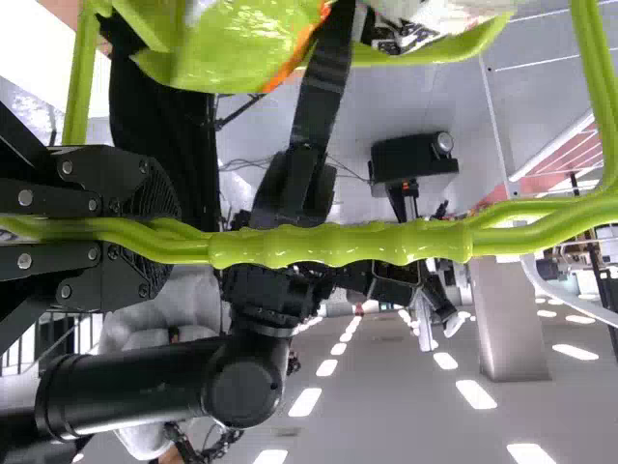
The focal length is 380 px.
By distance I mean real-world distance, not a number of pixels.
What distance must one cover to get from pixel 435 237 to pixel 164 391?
1.029ft

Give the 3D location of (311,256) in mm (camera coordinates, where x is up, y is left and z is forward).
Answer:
(-10, -1, 138)

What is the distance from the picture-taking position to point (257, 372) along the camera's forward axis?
0.35 m

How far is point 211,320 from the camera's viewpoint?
1333mm

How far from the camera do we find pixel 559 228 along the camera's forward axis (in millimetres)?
137

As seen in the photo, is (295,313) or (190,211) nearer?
(295,313)

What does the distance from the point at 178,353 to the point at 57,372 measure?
4.69 inches

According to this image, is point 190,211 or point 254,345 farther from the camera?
point 190,211

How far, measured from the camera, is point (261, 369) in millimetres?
349

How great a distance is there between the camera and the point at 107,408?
0.35 meters

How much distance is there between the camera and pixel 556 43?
1.80 m

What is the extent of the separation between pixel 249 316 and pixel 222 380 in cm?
6.4

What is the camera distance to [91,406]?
346 mm

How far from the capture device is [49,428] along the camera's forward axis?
13.80 inches

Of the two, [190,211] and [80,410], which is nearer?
[80,410]

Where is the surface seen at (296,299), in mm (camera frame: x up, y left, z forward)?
(-69, 11, 369)

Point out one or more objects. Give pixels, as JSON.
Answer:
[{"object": "basket handle", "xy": [338, 245]}]

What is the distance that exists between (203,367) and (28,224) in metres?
0.26
